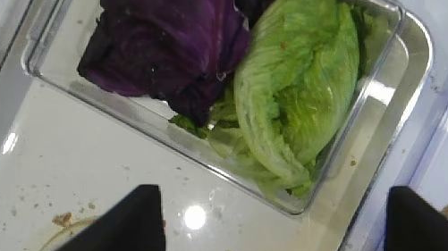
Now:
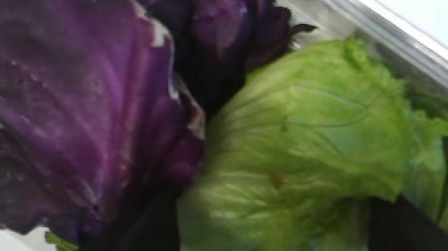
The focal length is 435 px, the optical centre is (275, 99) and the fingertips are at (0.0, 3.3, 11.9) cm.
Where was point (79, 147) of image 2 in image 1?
[198, 38]
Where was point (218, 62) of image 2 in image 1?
[250, 2]
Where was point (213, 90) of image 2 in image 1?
[249, 15]
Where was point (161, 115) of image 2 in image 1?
[232, 18]
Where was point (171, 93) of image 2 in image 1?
[234, 9]
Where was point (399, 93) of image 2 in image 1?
out of view
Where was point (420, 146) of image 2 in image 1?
[342, 18]
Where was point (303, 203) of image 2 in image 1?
[296, 52]
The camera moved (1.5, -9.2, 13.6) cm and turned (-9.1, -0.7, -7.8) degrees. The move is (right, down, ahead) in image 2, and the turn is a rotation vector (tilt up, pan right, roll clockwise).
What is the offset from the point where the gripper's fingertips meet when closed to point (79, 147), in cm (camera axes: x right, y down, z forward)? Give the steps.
Match in image 1: (198, 38)
Lens distortion: small
With the camera's turn undone = (198, 38) rotated by (9.1, 0.7, 7.8) degrees = (215, -44)
Disparity in y = -44 - 147 = -191 px
Pixels from centre = -44 - 99 = -143 px
Depth = (focal length × move down - pixels from centre × move ahead) / disparity = (435 × (-9.2) - (-143) × 13.6) / (-191) = (-4002 - (-1944.8)) / (-191) = -2057.2 / (-191) = 10.8 cm
Right of the camera = (x - centre x) × depth / focal length = (79 - 275) × 10.8 / 435 = -4.9 cm
Down from the camera = (y - centre y) × depth / focal length = (147 - 99) × 10.8 / 435 = 1.2 cm
Offset = (right, down, depth) - fingertips = (-4.9, 1.2, 10.8) - (0.0, 3.3, 11.9) = (-4.9, -2.1, -1.1) cm
Would the fingertips close on that exact spot? no
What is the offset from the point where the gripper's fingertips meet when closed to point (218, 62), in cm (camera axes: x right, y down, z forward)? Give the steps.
Match in image 1: (250, 2)
Lens distortion: small
With the camera's turn undone = (250, 2) rotated by (9.1, 0.7, 7.8) degrees = (273, -76)
Disparity in y = -76 - 62 = -138 px
Pixels from centre = -76 - 99 = -175 px
Depth = (focal length × move down - pixels from centre × move ahead) / disparity = (435 × (-9.2) - (-175) × 13.6) / (-138) = (-4002 - (-2380)) / (-138) = -1622 / (-138) = 11.8 cm
Right of the camera = (x - centre x) × depth / focal length = (218 - 275) × 11.8 / 435 = -1.5 cm
Down from the camera = (y - centre y) × depth / focal length = (62 - 99) × 11.8 / 435 = -1.0 cm
Offset = (right, down, depth) - fingertips = (-1.5, -1.0, 11.8) - (0.0, 3.3, 11.9) = (-1.5, -4.3, -0.1) cm
Would the fingertips close on that exact spot? no
